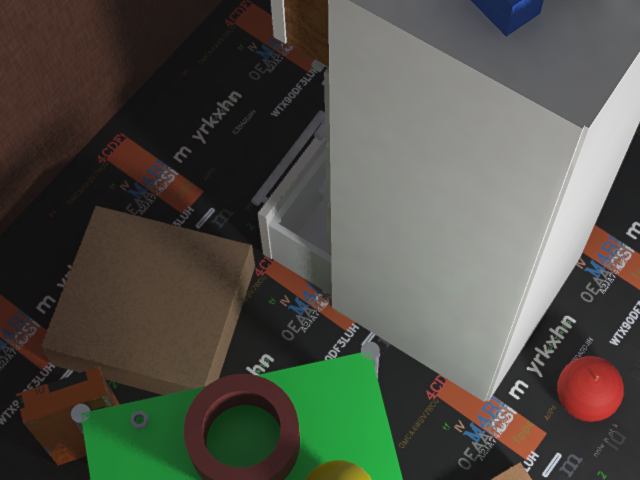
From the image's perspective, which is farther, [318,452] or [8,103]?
[8,103]

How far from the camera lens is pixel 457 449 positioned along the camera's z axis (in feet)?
4.941

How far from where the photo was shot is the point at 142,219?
61.36 inches

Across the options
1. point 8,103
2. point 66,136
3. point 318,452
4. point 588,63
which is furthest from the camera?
point 66,136

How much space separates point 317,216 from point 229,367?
0.225m

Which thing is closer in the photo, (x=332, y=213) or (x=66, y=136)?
(x=332, y=213)

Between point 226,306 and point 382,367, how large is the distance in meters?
0.205

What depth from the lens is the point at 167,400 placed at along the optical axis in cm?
129.0

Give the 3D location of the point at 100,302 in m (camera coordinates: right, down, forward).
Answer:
(-0.260, 0.074, 1.515)

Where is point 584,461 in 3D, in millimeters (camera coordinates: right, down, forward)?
(310, 260, 1498)

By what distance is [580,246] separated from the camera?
4.925 feet

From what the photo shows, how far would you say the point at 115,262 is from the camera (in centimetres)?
153.6

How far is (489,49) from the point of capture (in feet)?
3.095

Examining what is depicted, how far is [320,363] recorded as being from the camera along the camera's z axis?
1.304 metres

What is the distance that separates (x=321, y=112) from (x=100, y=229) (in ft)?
1.022

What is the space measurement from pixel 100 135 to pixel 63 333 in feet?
1.013

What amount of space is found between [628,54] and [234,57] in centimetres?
86.8

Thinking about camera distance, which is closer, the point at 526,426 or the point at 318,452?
the point at 318,452

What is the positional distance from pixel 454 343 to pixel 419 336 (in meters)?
0.061

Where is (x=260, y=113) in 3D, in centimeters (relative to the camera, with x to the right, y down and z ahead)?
(-7.9, -16.8, 169.4)

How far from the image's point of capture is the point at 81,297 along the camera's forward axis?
1.518 m

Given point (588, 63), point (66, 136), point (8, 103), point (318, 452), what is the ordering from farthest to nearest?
1. point (66, 136)
2. point (8, 103)
3. point (318, 452)
4. point (588, 63)

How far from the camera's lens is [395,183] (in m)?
1.177
